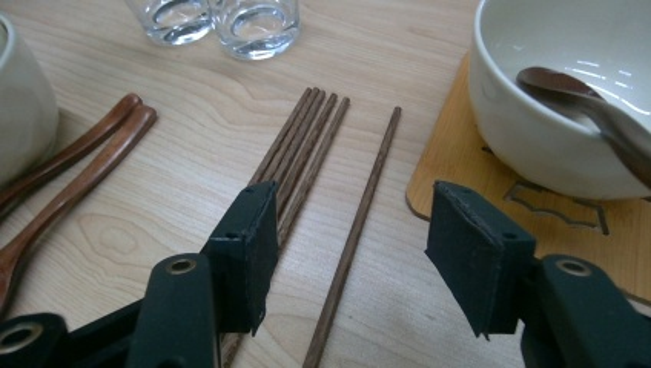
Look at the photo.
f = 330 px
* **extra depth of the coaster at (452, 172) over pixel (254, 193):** 0.09m.
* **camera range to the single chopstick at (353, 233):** 0.17m.
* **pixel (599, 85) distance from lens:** 0.18m.
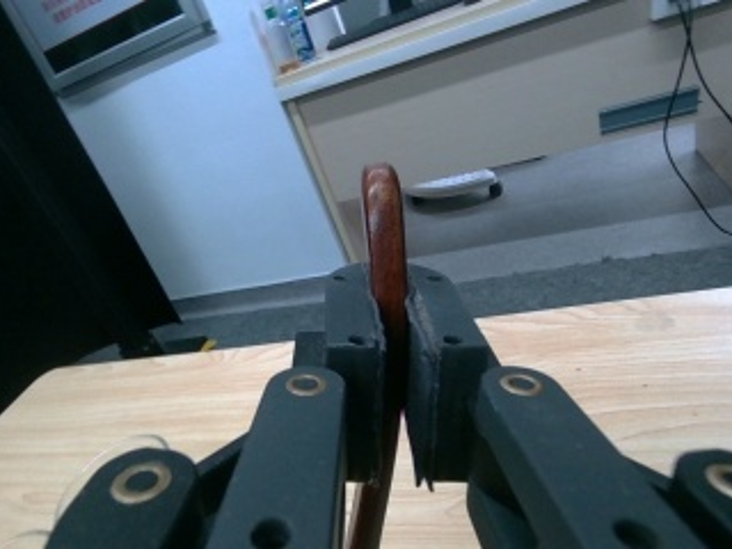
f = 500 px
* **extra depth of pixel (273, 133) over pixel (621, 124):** 0.22m.
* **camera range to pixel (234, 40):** 1.36m.
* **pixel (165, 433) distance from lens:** 0.45m.
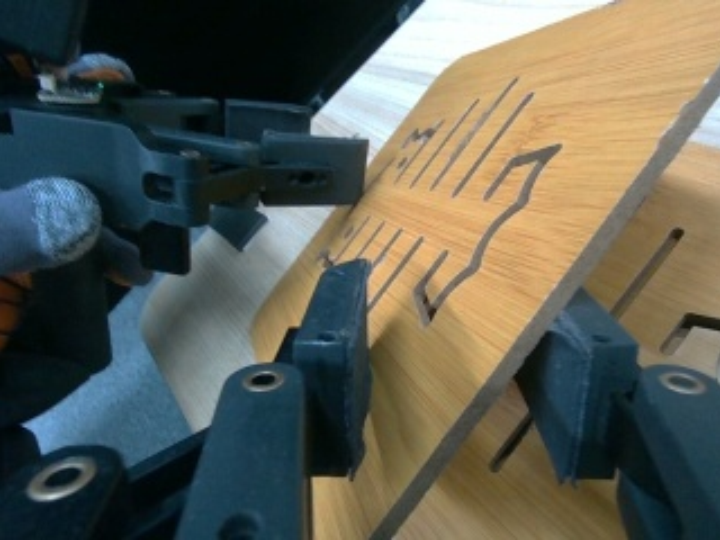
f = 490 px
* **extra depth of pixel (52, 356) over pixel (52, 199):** 0.07m.
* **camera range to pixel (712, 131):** 0.15m.
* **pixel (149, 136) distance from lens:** 0.15m.
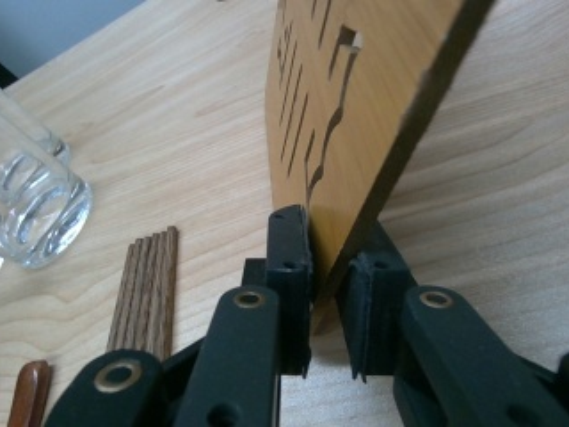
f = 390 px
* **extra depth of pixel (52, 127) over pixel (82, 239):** 0.12m.
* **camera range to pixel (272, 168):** 0.17m.
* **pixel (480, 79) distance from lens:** 0.15m.
